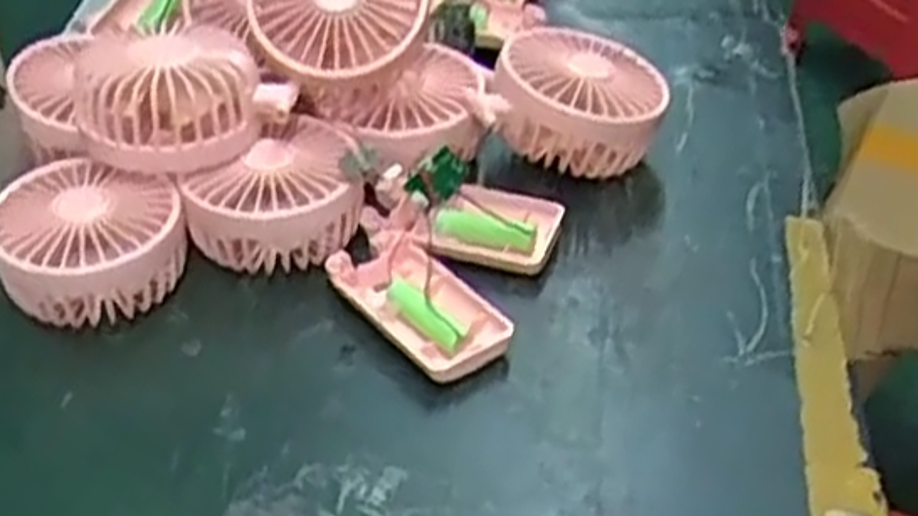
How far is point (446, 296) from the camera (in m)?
0.526
